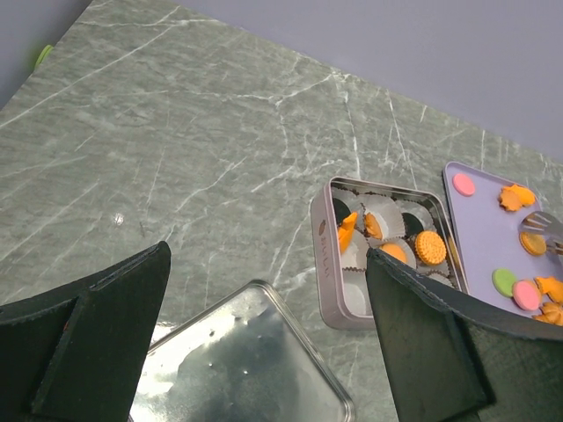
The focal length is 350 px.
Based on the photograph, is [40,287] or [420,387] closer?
[420,387]

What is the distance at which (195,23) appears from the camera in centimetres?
58.8

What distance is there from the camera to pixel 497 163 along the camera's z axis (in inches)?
27.22

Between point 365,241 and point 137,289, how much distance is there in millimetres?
368

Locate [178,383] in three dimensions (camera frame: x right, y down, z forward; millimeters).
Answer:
(-97, 163, 326)

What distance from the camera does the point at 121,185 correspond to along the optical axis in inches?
15.89

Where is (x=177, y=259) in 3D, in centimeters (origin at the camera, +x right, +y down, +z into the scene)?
(-11.5, 5.2, 38.4)

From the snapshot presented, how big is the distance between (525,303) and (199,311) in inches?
18.55

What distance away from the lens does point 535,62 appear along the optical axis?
0.609 meters

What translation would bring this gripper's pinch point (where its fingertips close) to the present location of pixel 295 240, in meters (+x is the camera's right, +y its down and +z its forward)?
(0.025, 0.018, 0.298)

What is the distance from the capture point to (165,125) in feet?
1.529

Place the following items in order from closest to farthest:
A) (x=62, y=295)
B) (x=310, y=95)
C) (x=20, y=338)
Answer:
1. (x=20, y=338)
2. (x=62, y=295)
3. (x=310, y=95)

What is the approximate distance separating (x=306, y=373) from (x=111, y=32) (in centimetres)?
54.8

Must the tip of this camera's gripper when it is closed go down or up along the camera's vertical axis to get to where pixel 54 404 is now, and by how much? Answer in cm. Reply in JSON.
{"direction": "down", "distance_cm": 2.5}

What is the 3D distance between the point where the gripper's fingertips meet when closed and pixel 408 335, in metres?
0.068

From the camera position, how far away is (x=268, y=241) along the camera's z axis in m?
0.433

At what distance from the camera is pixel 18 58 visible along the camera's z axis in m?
0.434

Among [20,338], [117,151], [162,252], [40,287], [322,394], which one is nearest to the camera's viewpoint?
[20,338]

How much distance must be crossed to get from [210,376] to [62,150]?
1.005ft

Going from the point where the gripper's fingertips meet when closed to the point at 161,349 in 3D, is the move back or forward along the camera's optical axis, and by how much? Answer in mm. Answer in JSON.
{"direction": "forward", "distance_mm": 186}

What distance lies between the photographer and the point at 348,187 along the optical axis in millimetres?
479

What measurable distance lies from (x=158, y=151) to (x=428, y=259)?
379mm

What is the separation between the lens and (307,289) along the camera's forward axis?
0.420 metres

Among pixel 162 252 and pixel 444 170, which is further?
pixel 444 170

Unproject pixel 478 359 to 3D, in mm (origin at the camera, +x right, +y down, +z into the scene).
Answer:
(38, 28, 65)

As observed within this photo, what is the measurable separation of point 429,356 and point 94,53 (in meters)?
0.565
